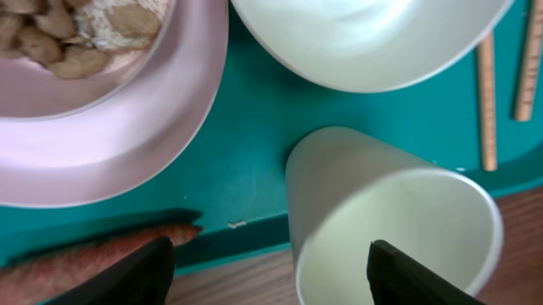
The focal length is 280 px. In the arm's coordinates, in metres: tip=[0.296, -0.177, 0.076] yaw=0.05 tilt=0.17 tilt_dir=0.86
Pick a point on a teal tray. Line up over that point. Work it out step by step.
Teal tray: at (247, 181)
Going straight down, the gripper lands at: (256, 166)
Gap right in the image ≈ -0.006 m
Gap up in the image ≈ -0.010 m
Image right, in the arm's axes = (cos(yaw), sin(yaw)) = (cos(0.05), sin(0.05)) = (0.999, 0.050)
Image up, in the arm's axes = (-sin(yaw), cos(yaw)) = (-0.050, 0.999)
Move = gap right * image right + gap up * image up = -0.006 * (0.999, 0.050) + (-0.010) * (-0.050, 0.999) = (-0.005, -0.010) m
Target = tip + move = (0.296, -0.177) + (-0.005, -0.010) = (0.291, -0.187) m
Length of the move = sqrt((-0.005)^2 + (-0.010)^2) = 0.011 m
Lined up to begin with (within 0.02 m)? 0.011 < 0.02, so yes
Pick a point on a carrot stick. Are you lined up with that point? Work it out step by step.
Carrot stick: at (86, 262)
Going straight down, the gripper lands at: (256, 166)
Gap right in the image ≈ -0.101 m
Gap up in the image ≈ -0.048 m
Image right, in the arm's axes = (cos(yaw), sin(yaw)) = (cos(0.05), sin(0.05)) = (0.999, 0.050)
Image up, in the arm's axes = (-sin(yaw), cos(yaw)) = (-0.050, 0.999)
Move = gap right * image right + gap up * image up = -0.101 * (0.999, 0.050) + (-0.048) * (-0.050, 0.999) = (-0.098, -0.053) m
Target = tip + move = (0.296, -0.177) + (-0.098, -0.053) = (0.198, -0.230) m
Length of the move = sqrt((-0.098)^2 + (-0.053)^2) = 0.111 m
Lined up (within 0.02 m)? 0.111 >= 0.02, so no
